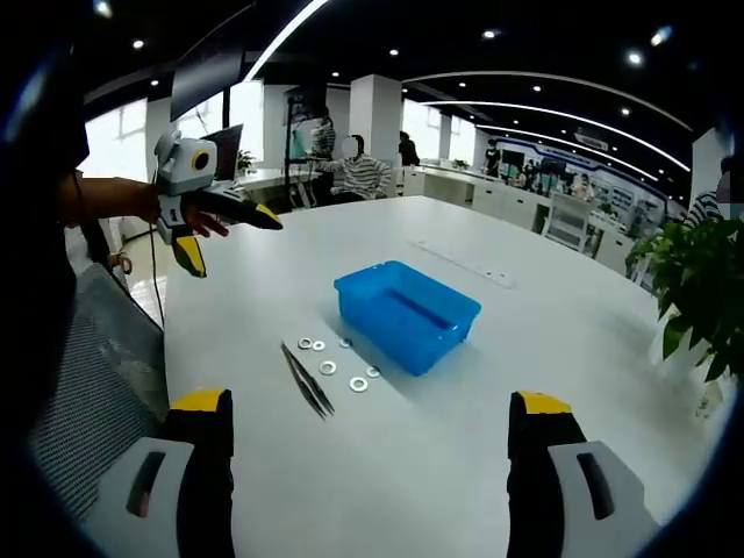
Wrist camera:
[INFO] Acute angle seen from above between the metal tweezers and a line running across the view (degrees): 55 degrees
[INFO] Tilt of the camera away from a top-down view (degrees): 61 degrees
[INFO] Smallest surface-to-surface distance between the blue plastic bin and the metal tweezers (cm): 8.4 cm
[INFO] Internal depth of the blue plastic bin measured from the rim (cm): 5.1 cm
